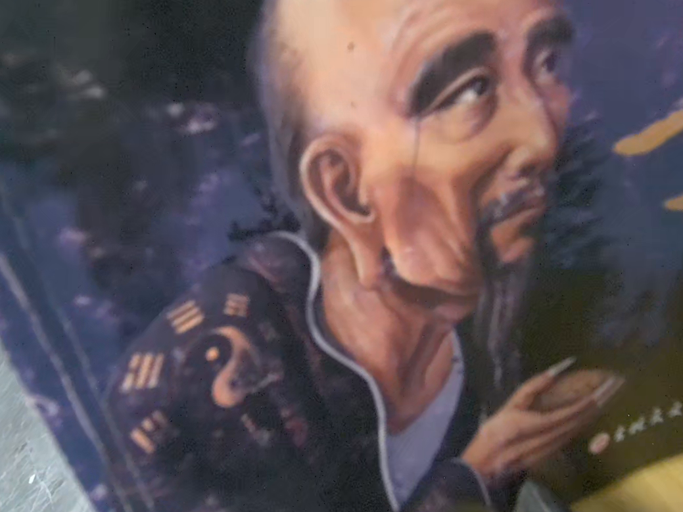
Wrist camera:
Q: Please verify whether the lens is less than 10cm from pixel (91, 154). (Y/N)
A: Y
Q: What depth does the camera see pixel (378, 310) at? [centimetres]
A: Estimated at 6.4cm.
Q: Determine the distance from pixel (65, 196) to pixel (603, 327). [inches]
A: Just about 3.3in.
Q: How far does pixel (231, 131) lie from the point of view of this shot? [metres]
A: Depth: 0.052m.
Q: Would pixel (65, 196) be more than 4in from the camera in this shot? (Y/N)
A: N
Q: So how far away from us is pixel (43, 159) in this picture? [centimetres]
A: The camera is 4.8cm from pixel (43, 159).
